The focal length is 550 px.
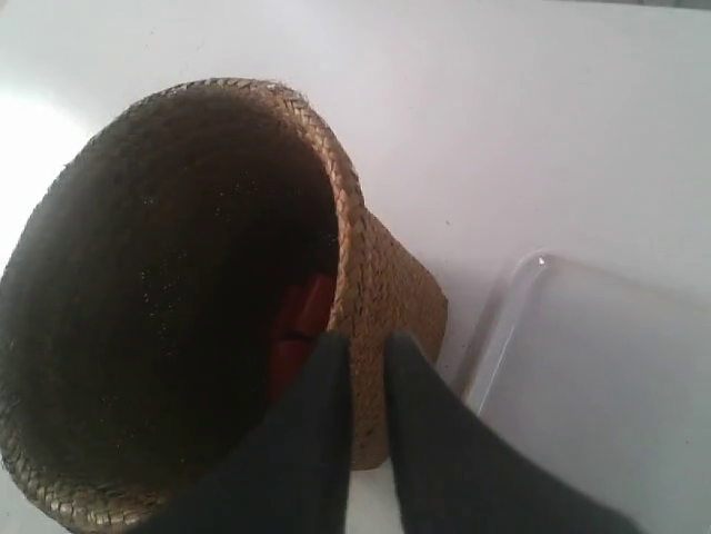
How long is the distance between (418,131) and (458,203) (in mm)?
97

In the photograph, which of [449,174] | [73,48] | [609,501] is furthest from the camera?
[73,48]

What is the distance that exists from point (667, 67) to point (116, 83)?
26.92 inches

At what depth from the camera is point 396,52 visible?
627 millimetres

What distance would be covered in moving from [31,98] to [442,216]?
684 millimetres

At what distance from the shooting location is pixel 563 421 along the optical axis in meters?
0.423

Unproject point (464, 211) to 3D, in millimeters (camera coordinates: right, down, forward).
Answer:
(106, -30, 521)

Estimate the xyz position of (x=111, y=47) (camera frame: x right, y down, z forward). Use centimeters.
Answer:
(-35.9, -29.0, 81.8)

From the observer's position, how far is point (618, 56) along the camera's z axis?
52.9 cm

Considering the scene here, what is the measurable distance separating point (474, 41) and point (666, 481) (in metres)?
0.446

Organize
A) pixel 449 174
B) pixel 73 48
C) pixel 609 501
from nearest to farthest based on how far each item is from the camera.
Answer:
pixel 609 501 < pixel 449 174 < pixel 73 48

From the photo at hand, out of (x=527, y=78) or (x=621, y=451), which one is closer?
(x=621, y=451)

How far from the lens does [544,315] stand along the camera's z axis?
0.459 m

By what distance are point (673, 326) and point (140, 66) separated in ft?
2.363

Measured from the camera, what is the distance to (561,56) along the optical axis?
1.808 ft

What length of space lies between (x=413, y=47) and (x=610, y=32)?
201mm

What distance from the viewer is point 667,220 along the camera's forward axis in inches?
17.88

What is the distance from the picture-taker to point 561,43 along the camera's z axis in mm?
557

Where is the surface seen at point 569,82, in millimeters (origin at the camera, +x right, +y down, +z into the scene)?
(209, -156, 536)

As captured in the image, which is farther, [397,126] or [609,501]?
[397,126]

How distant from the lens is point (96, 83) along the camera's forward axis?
0.797 metres

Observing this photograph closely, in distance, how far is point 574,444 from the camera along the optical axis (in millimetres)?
415

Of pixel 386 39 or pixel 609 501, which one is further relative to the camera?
pixel 386 39
